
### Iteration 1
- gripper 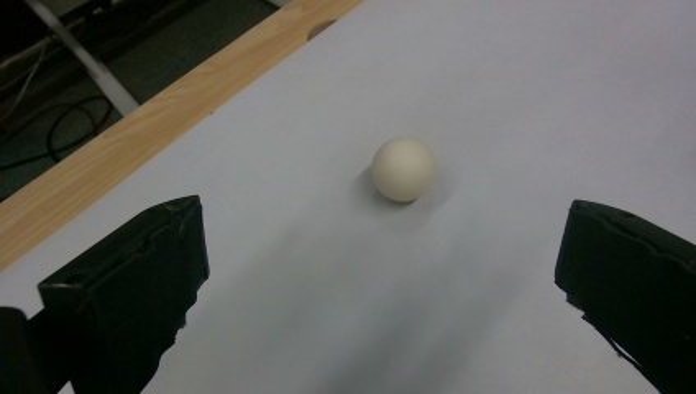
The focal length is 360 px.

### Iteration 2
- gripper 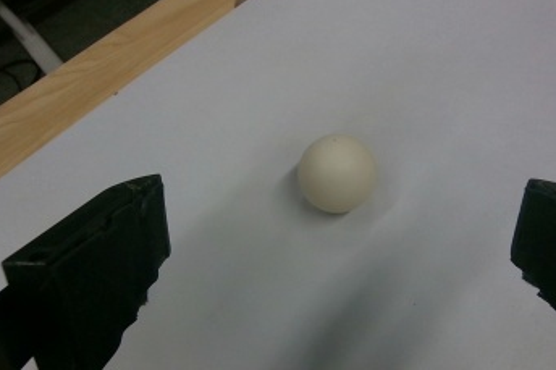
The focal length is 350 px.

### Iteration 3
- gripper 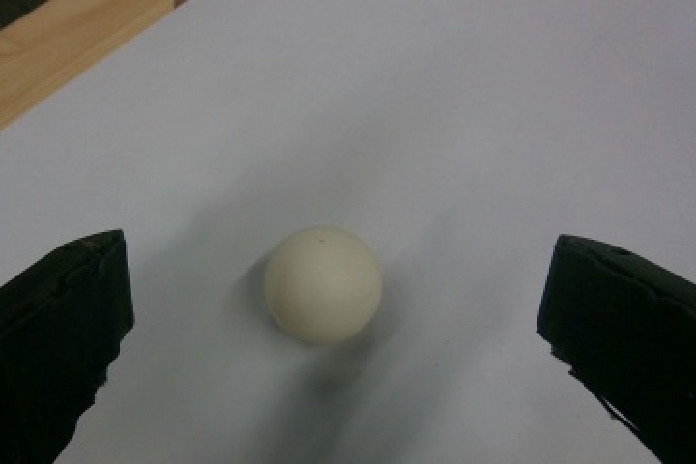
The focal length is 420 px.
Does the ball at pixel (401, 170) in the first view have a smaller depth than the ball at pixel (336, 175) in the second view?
no
